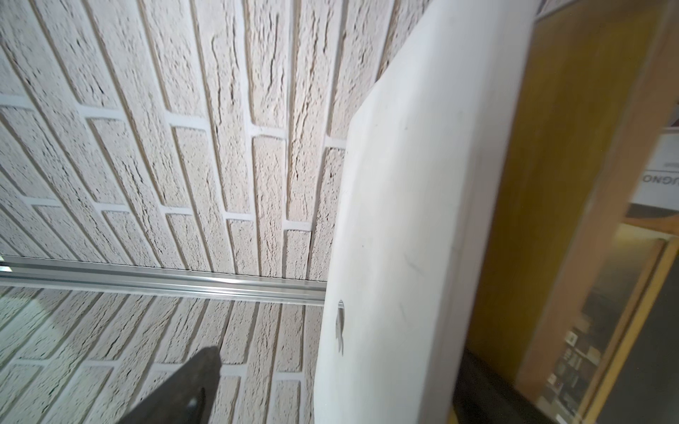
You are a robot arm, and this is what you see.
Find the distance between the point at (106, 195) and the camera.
13.8 in

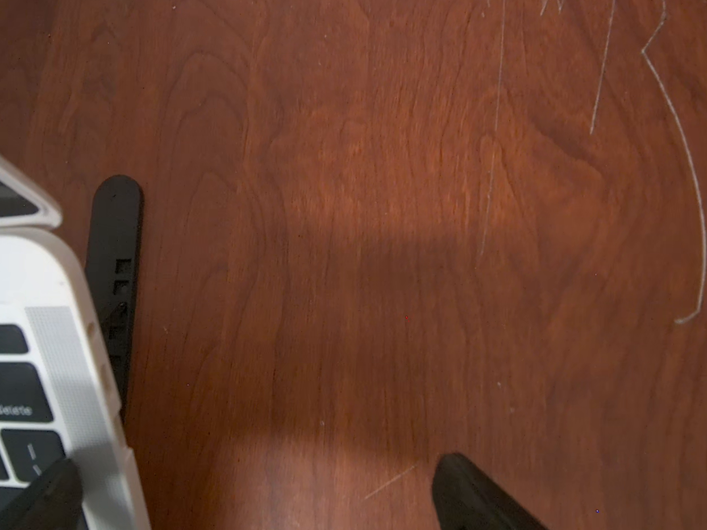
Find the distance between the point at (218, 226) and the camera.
7.6 in

